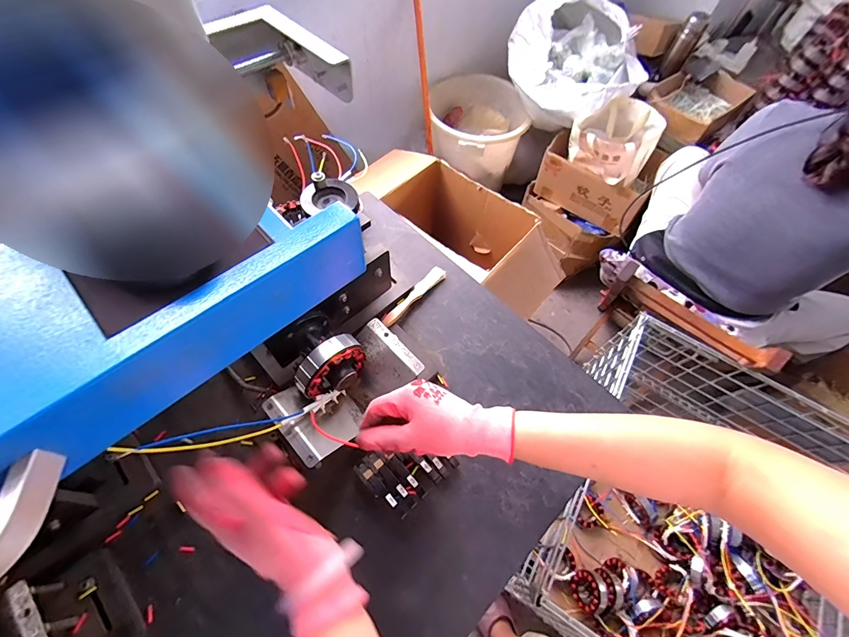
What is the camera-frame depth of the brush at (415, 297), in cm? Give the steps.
Opposite edges: (384, 325), (442, 269)
Actual size parallel to the image plane ≈ 13.0 cm
Size in pixels = √((442 - 384)² + (325 - 269)²) = 81 px
Focal length ≈ 380 px
Depth = focal length · actual size / size in pixels = 380 · 13.0 / 81 = 61.0 cm
